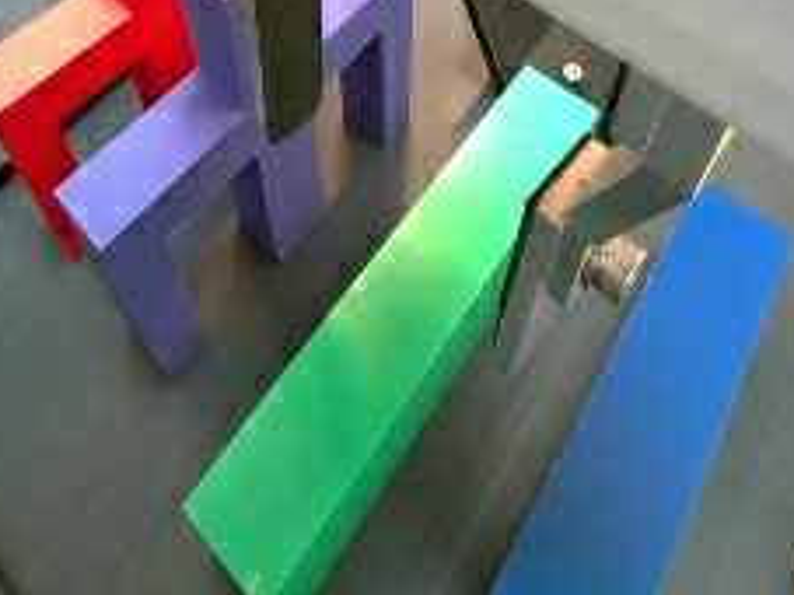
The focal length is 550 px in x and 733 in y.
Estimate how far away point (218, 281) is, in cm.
24.9
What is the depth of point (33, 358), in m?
0.236
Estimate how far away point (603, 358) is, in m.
0.225
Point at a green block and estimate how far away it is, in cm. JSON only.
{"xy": [292, 491], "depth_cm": 17.0}
